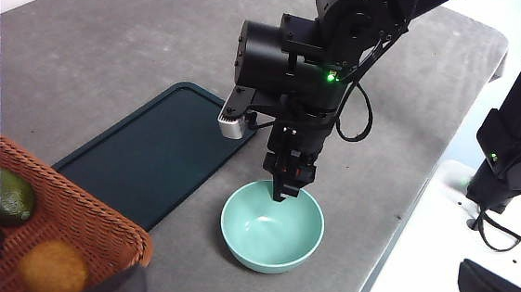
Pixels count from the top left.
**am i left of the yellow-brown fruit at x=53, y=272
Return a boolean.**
false

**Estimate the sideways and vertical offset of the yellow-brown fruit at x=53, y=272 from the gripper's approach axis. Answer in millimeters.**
left 249 mm, then down 168 mm

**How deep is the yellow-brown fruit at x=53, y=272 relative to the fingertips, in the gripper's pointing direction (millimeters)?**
252 mm

